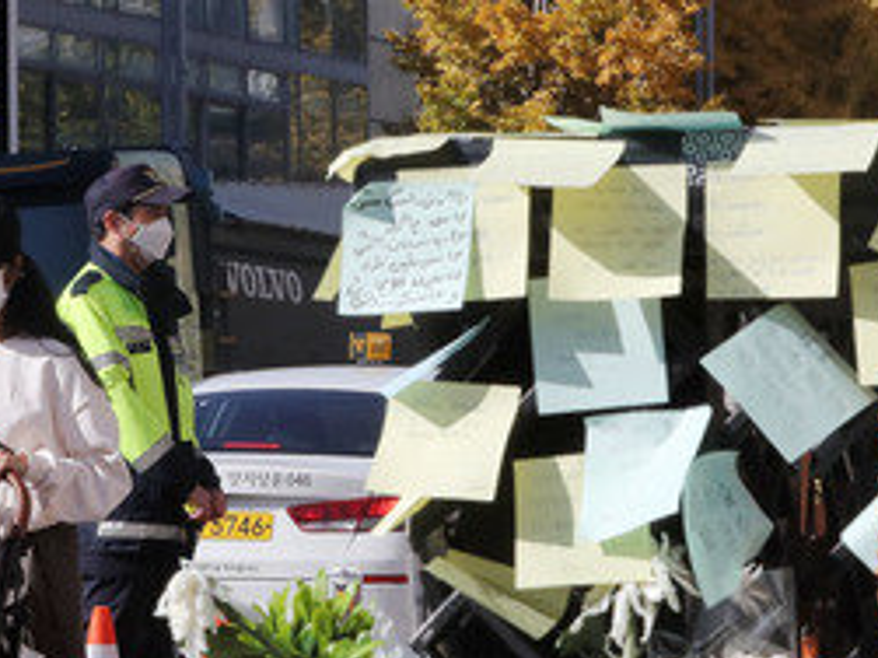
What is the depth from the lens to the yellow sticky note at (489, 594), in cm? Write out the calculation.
Edge pixels: (425, 564), (562, 619)
Physical size parallel to the image plane ≈ 15.9 cm
Size in the image = √((562 − 425)² + (619 − 564)²) = 148 px
Focal length ≈ 6430 px
Distance = focal length × physical size ÷ size in the image = 6430 × 15.9 ÷ 148 = 690.8 cm
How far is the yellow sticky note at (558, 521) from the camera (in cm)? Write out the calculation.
Edge pixels: (513, 541), (655, 541)
Physical size parallel to the image plane ≈ 15.1 cm
Size in the image = 655 − 513 = 142 px
Distance = focal length × physical size ÷ size in the image = 6430 × 15.1 ÷ 142 = 683.8 cm
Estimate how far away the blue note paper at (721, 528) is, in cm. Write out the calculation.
Edge pixels: (700, 454), (734, 593)
Physical size parallel to the image plane ≈ 14.6 cm
Size in the image = √((734 − 700)² + (593 − 454)²) = 143 px
Distance = focal length × physical size ÷ size in the image = 6430 × 14.6 ÷ 143 = 656.5 cm
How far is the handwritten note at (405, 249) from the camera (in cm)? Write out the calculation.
Edge pixels: (339, 248), (472, 248)
Physical size parallel to the image plane ≈ 14.4 cm
Size in the image = 472 − 339 = 133 px
Distance = focal length × physical size ÷ size in the image = 6430 × 14.4 ÷ 133 = 696.2 cm
